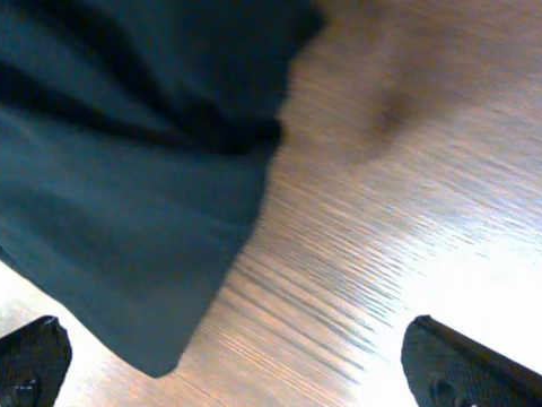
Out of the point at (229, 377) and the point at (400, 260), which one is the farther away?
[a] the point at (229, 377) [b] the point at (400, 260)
a
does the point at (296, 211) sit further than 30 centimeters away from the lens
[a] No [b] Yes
a
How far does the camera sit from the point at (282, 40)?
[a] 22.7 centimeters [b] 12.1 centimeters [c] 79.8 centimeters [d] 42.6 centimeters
b
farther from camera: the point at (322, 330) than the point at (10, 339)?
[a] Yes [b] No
a
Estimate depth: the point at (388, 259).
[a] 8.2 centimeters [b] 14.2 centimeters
b
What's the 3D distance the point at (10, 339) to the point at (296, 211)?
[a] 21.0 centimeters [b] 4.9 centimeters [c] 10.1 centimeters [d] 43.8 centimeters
c
